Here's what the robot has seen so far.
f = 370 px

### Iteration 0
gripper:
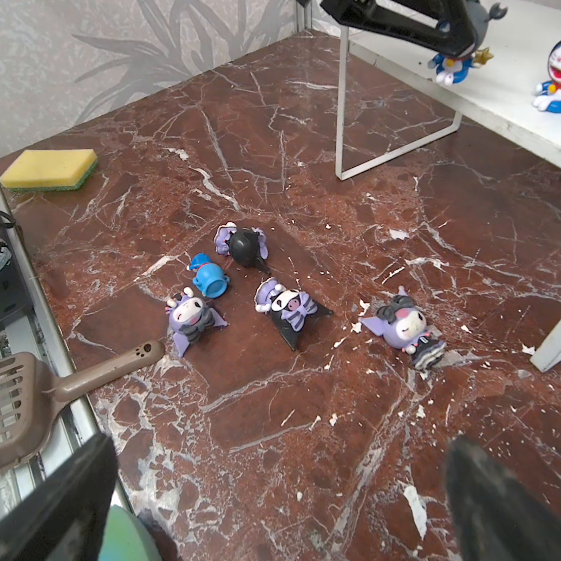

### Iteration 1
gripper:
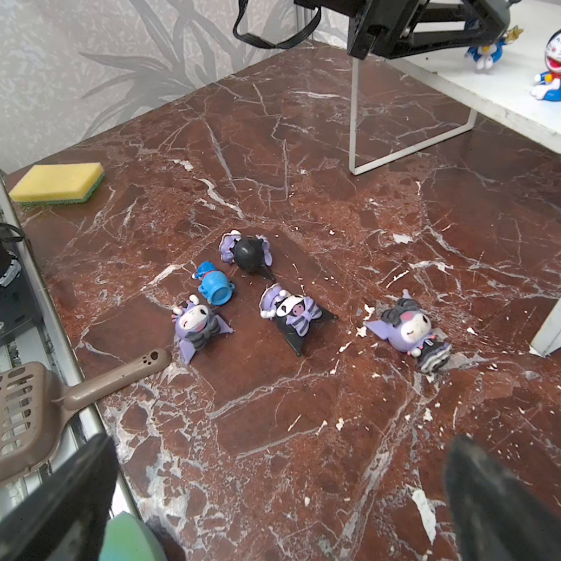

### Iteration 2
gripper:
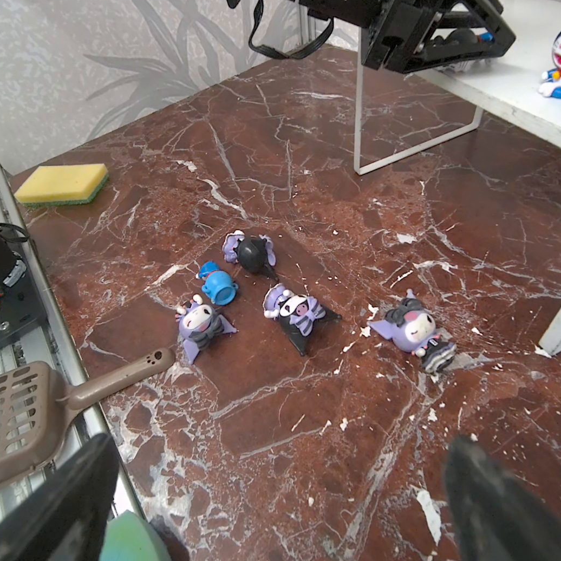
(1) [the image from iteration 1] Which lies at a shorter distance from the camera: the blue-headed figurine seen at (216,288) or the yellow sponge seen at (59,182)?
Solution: the blue-headed figurine
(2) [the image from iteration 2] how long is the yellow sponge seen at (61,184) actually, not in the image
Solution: 12.8 cm
